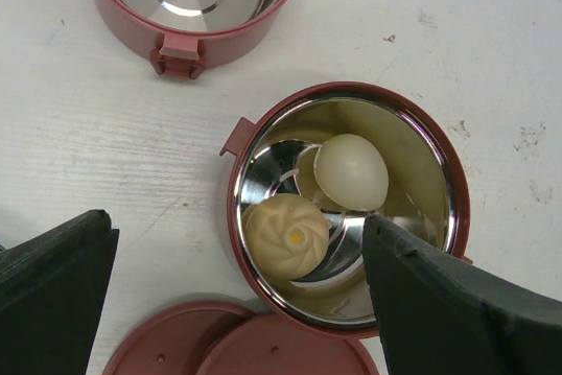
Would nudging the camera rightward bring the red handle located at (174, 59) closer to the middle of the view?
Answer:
No
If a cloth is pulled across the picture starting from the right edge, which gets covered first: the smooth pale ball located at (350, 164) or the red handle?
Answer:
The smooth pale ball
